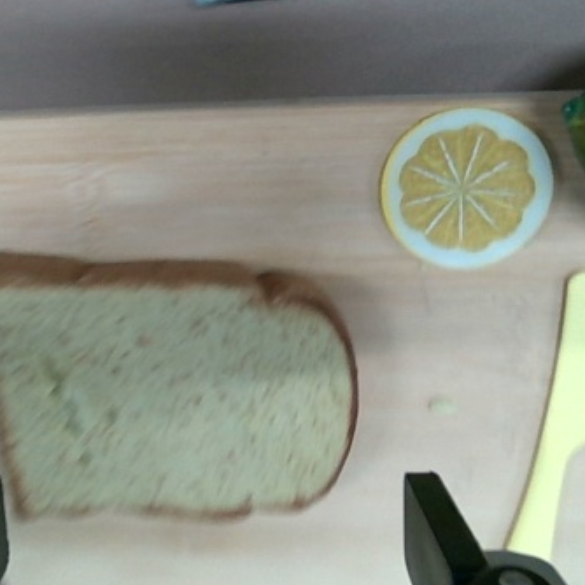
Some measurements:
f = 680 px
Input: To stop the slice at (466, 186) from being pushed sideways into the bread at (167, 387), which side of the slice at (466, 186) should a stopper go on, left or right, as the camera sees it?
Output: left
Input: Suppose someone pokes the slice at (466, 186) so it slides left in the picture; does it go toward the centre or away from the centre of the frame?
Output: toward the centre
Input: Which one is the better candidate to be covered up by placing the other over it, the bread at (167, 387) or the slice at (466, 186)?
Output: the slice
